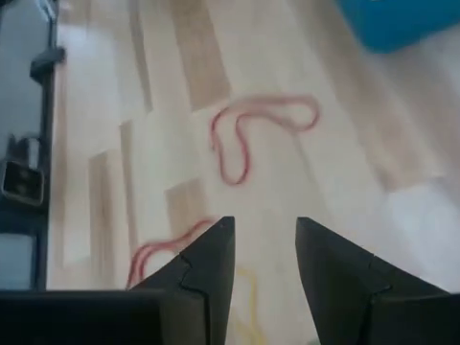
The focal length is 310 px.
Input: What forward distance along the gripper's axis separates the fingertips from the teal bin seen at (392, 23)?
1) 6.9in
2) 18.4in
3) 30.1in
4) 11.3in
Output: 1
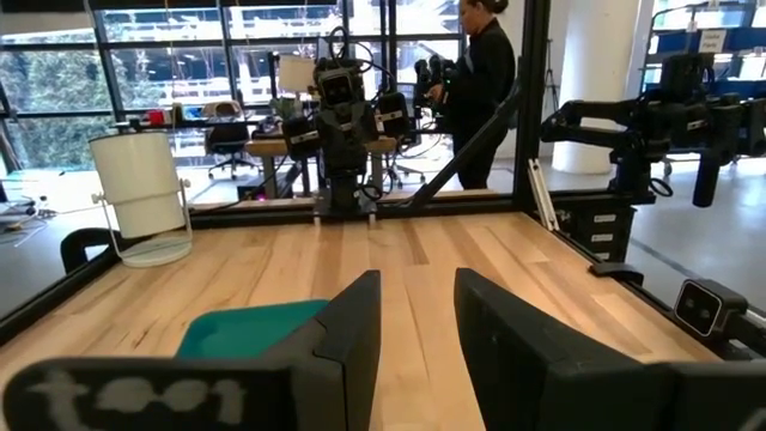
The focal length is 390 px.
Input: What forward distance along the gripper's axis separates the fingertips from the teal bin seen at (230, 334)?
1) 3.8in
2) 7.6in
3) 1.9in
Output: 2
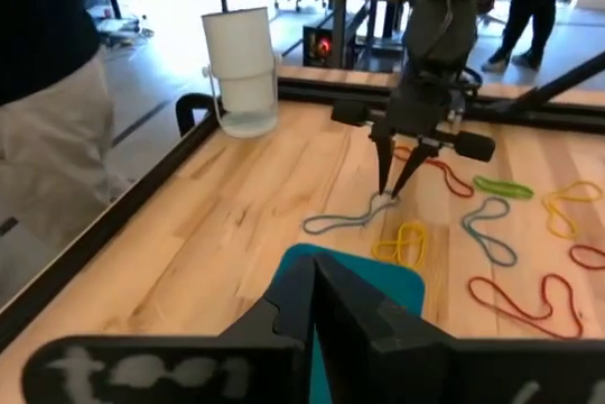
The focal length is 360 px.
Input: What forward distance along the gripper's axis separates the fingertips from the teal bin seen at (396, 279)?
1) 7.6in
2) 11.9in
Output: 1
